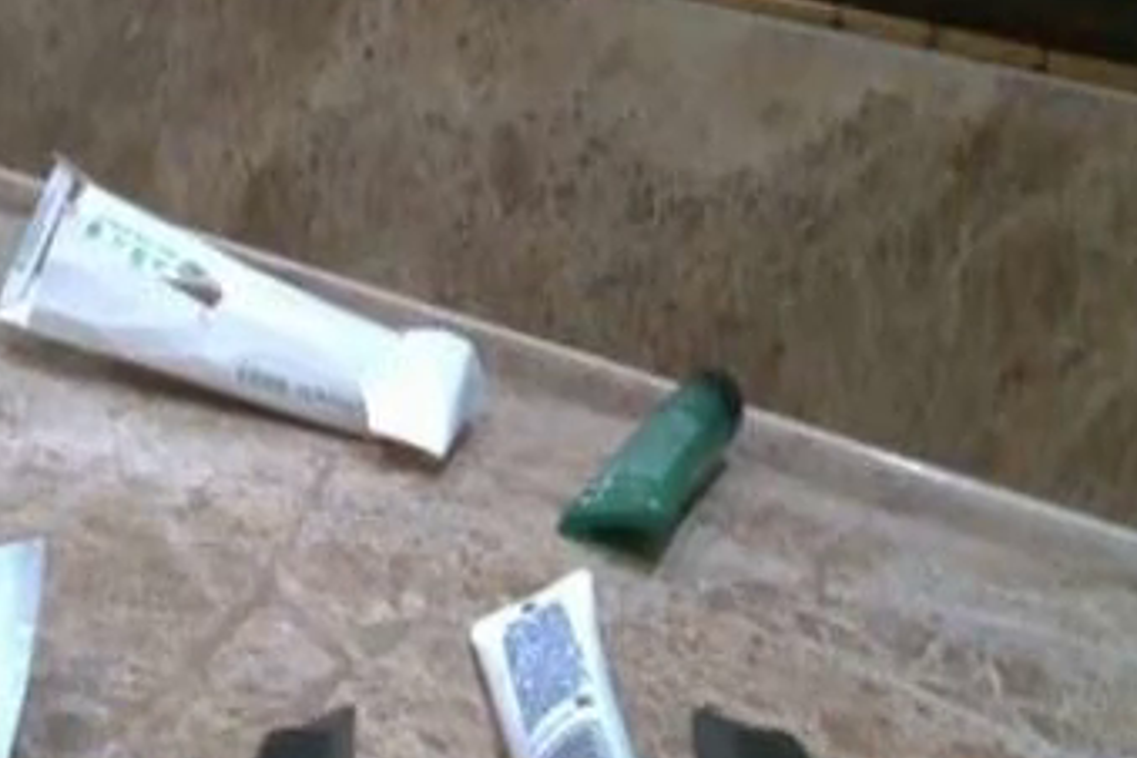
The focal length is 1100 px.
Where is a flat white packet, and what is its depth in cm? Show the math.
Pixel: (236, 316)
Edge pixels: (20, 237), (468, 427)
Size in the image = sqrt((468 - 20)^2 + (427 - 237)^2) = 487 px
True size ≈ 17.8 cm
Depth = focal length * true size / size in the image = 1100 * 17.8 / 487 = 40.2 cm
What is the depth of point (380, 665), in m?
0.278
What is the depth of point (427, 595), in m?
0.310
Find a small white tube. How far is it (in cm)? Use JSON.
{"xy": [561, 732], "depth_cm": 23.4}
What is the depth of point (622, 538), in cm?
35.6
